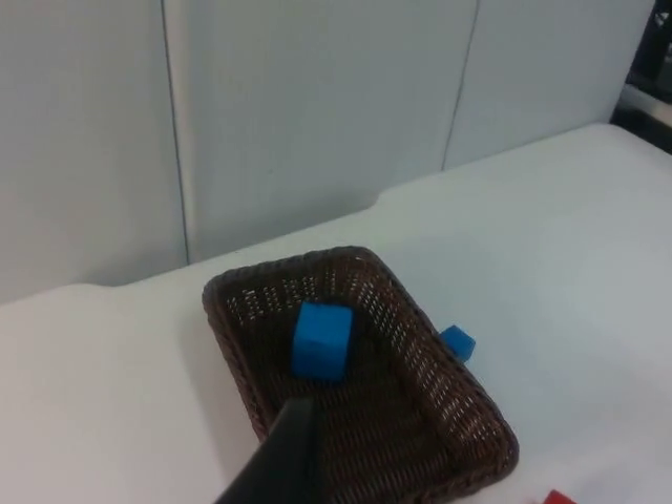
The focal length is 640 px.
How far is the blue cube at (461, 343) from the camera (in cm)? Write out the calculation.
Actual size: about 3.6 cm
Edge pixels: (448, 328), (471, 356)
Size in the image = sqrt((471 - 448)^2 + (356 - 328)^2) = 36 px
Depth = focal length * actual size / size in the image = 640 * 3.6 / 36 = 64.0 cm
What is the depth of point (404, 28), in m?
0.74
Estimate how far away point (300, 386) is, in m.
0.61
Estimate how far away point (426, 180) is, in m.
0.93
